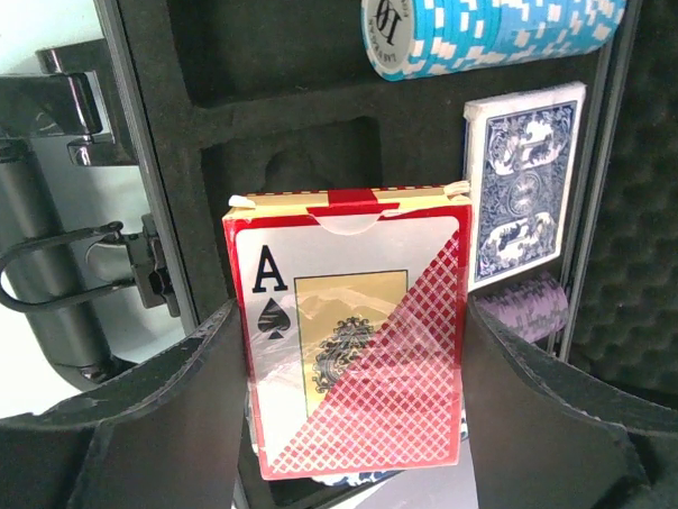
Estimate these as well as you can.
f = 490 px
1. Give me the depth of the blue card deck seen at (516, 188). Give it in centimetres. Answer in a sentence.
The distance between the camera and the blue card deck seen at (516, 188) comes out to 22.0 centimeters.
2. Are the camera and the red-backed card deck seen at (354, 335) more than 20 centimeters apart? (yes/no)
no
3. Compute the depth of the tray seen at (174, 76) in camera coordinates. Give it in centimetres. Answer in a sentence.
Judging by eye, the tray seen at (174, 76) is 14.6 centimeters from the camera.
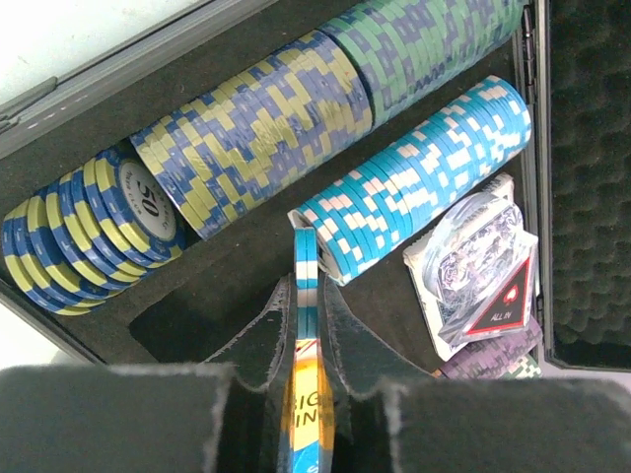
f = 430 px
4. Give me the depth of the wrapped card deck seen at (466, 251). Give it in centimetres. Answer in a sentence.
The distance between the camera and the wrapped card deck seen at (466, 251) comes out to 19.6 centimeters.
5. Are the camera and the yellow-blue disc seen at (152, 202) more than 5.5 centimeters apart? (yes/no)
yes
6. Compute the depth of the light-blue striped chip seen at (307, 257) in camera coordinates. Give it in centimetres. Answer in a sentence.
Judging by eye, the light-blue striped chip seen at (307, 257) is 13.9 centimeters from the camera.
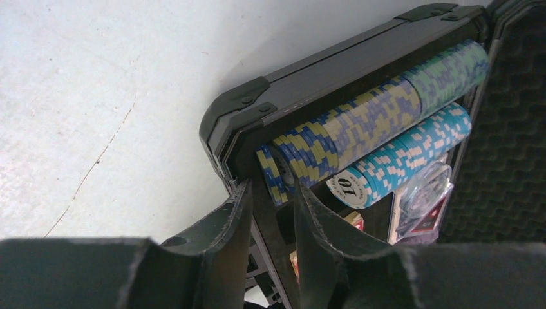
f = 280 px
7. Give me the depth of the case seen at (334, 77). Give it in centimetres. Answer in a sentence.
The distance between the camera and the case seen at (334, 77) comes out to 15.4 centimeters.
8. Are the camera and pixel (385, 122) more than 11 centimeters apart? (yes/no)
yes
9. Compute the depth of the card box seen at (430, 220) in camera coordinates. Give it in centimetres. Answer in a sentence.
Judging by eye, the card box seen at (430, 220) is 28.3 centimeters from the camera.
